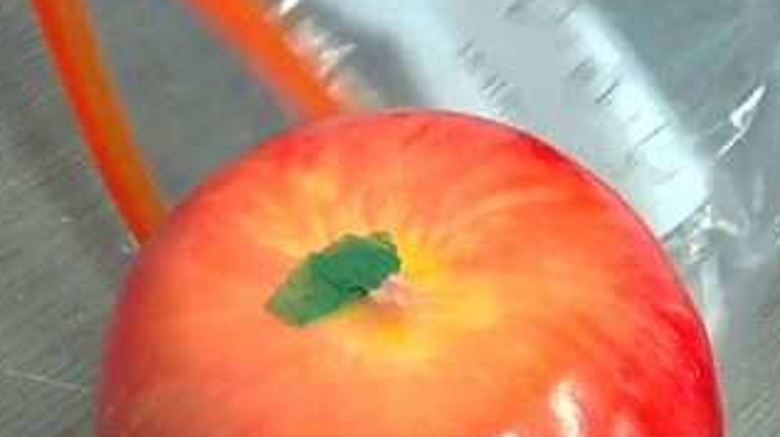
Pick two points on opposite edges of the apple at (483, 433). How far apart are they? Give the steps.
True span ~ 7.4 cm
Edges: (95, 433), (721, 433)
Span in the image = 721 - 95 = 626 px
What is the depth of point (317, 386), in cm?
10.0
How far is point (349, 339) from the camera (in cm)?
10.2
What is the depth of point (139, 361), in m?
0.109
